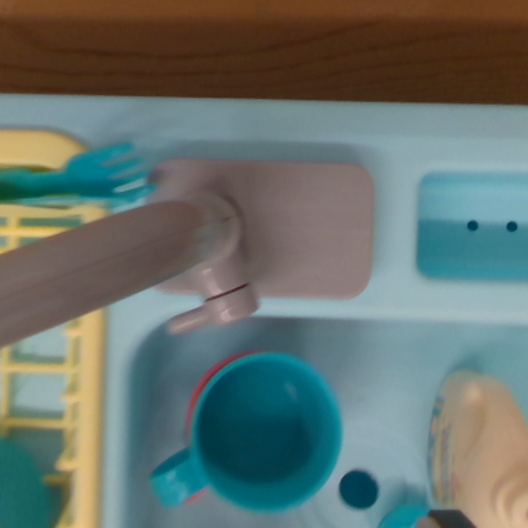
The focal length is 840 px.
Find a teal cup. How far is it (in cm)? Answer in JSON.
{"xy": [265, 423], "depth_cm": 36.2}
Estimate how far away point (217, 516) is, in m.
0.383
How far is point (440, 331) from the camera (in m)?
0.379
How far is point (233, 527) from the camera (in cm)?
38.3
